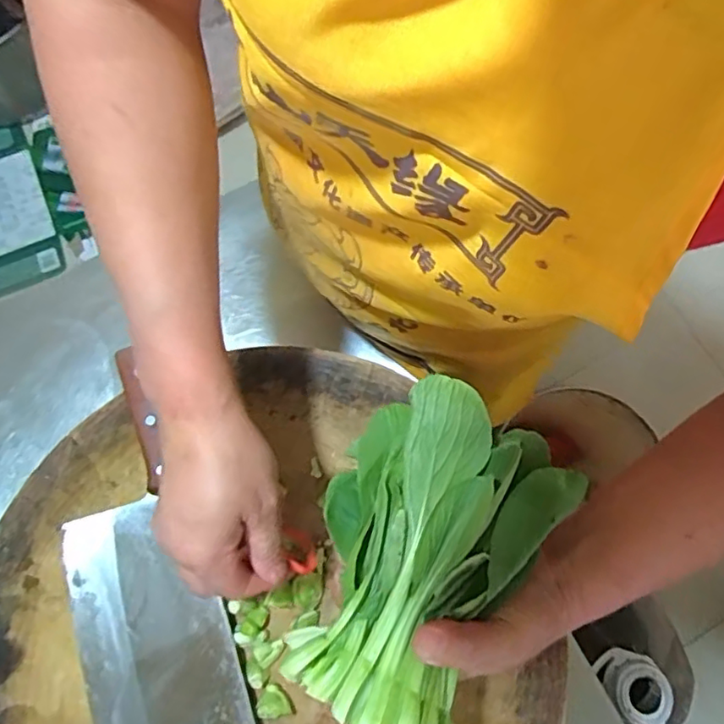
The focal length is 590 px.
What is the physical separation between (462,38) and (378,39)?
0.093ft

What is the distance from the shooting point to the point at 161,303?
11.88 inches

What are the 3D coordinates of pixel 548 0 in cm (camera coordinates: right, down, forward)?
(5.2, -10.1, 15.6)

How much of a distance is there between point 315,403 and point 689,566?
10.65 inches

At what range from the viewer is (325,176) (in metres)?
0.300

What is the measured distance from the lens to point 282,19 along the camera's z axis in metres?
0.198

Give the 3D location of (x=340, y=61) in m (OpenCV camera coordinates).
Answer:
(-0.007, -0.103, 0.198)

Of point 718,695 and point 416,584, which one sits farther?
point 718,695

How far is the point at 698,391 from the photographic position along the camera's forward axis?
0.863 m

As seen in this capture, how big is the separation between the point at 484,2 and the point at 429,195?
0.268 feet

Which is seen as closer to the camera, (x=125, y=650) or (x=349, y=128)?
(x=349, y=128)

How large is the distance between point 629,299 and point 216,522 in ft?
0.750

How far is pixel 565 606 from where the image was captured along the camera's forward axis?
1.023ft

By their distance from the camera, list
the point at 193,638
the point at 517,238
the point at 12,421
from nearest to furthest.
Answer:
the point at 517,238
the point at 193,638
the point at 12,421

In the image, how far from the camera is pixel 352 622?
0.294 meters

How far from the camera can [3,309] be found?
0.618 metres

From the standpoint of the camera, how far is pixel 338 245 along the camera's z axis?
349 mm

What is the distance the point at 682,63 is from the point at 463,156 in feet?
0.251

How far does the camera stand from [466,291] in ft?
0.949

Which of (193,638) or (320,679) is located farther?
(193,638)

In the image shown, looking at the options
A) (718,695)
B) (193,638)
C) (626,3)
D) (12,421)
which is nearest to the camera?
(626,3)

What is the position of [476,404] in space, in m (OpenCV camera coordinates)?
(0.063, 0.023, 0.314)

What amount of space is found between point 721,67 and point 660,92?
0.016m
